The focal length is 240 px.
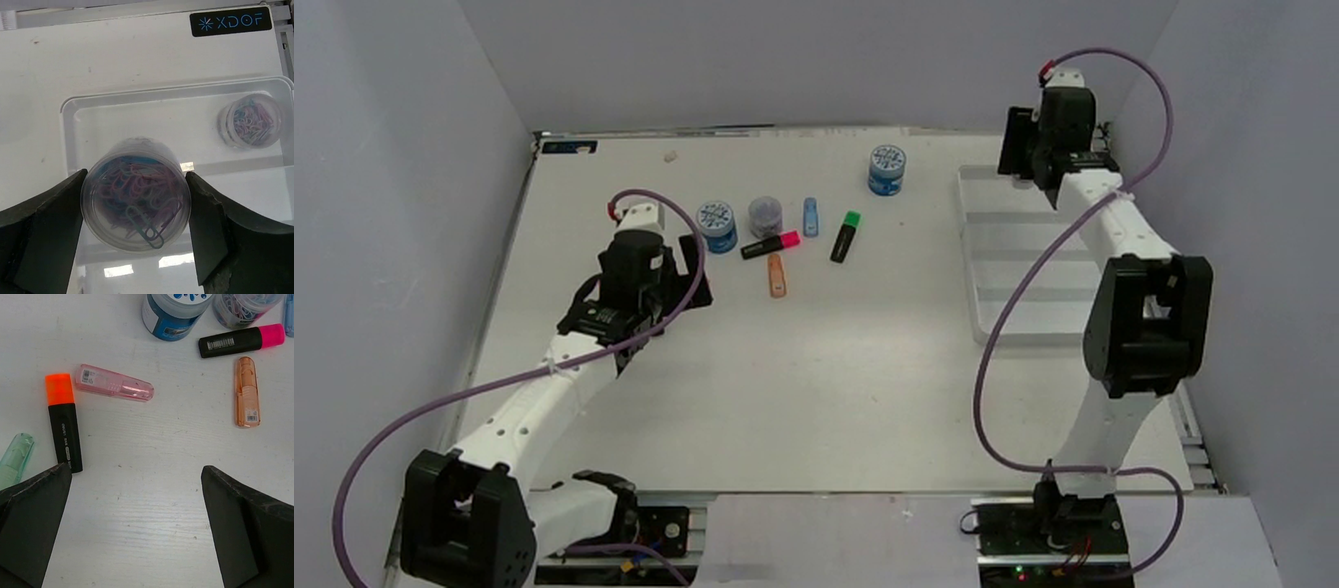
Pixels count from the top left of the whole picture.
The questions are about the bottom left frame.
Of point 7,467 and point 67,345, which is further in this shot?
point 67,345

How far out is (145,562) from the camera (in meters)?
0.270

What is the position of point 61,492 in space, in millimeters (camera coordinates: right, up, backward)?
(-48, -29, -135)

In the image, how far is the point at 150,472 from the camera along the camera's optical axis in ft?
0.901

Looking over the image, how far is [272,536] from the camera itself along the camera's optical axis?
0.067m

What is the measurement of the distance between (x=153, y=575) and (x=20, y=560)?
0.216m

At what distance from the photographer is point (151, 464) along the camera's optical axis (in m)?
0.275

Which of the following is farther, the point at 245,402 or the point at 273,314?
the point at 273,314

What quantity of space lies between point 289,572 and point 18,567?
9.2 cm

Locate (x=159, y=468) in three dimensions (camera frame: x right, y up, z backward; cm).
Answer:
(1.4, -3.1, -27.6)

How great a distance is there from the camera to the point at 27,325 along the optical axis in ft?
0.848

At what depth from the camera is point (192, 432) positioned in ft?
0.933

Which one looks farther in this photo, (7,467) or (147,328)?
(147,328)

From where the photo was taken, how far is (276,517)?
0.222 feet

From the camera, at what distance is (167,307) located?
0.732ft

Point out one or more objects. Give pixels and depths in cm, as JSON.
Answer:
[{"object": "pink cap", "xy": [272, 336], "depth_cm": 28.8}, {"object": "pastel orange highlighter", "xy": [247, 392], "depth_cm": 28.4}, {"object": "pastel pink highlighter", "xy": [115, 382], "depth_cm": 25.9}, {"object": "pale green translucent highlighter", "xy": [10, 461], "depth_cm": 24.0}, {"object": "blue-patterned round jar", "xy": [170, 314], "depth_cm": 23.1}, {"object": "orange cap", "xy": [60, 389], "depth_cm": 24.6}]

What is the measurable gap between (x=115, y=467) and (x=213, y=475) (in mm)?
159

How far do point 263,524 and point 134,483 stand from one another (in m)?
0.206
